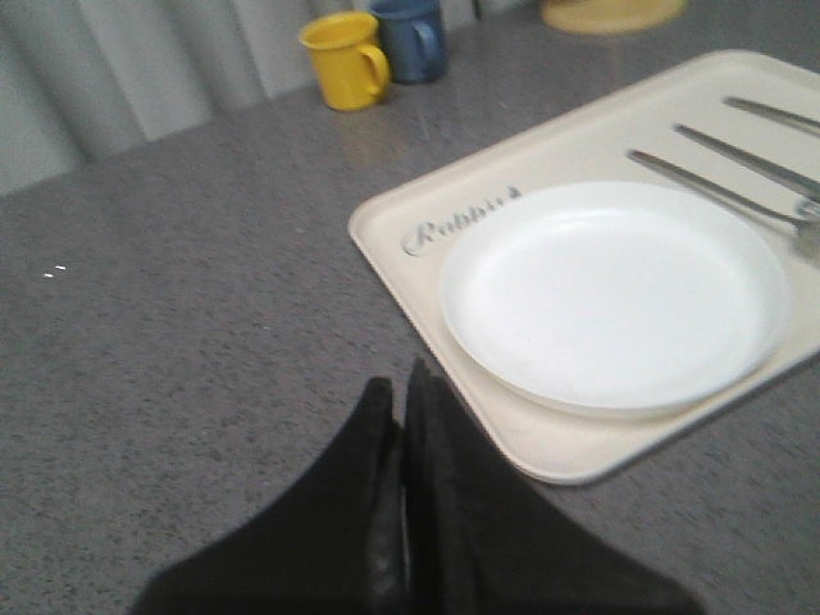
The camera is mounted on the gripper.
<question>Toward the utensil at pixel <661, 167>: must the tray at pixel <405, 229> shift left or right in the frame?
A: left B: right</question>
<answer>B</answer>
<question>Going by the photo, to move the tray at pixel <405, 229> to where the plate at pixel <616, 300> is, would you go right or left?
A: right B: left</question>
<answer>A</answer>
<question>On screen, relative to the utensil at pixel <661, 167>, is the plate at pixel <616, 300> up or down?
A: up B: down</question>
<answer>B</answer>
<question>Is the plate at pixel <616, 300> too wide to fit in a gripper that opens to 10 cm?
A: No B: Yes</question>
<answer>B</answer>
